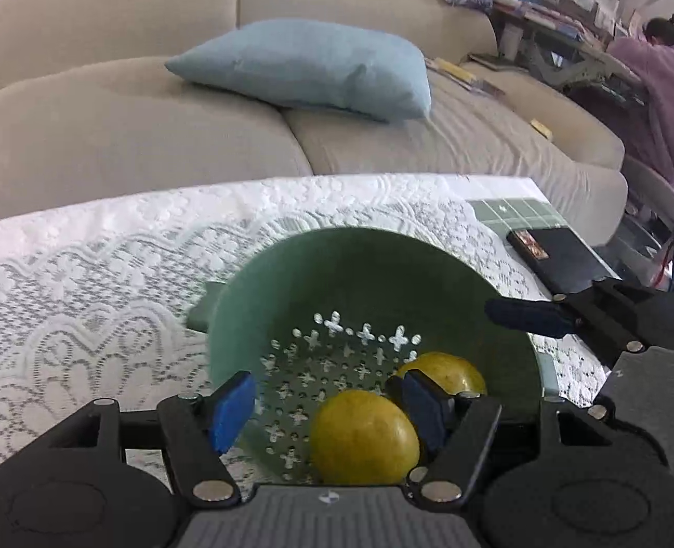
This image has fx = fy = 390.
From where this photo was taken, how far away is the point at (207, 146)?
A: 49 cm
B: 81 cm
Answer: A: 49 cm
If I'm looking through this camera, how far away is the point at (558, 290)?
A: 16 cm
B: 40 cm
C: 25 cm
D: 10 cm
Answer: B: 40 cm
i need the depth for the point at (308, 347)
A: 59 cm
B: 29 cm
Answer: B: 29 cm
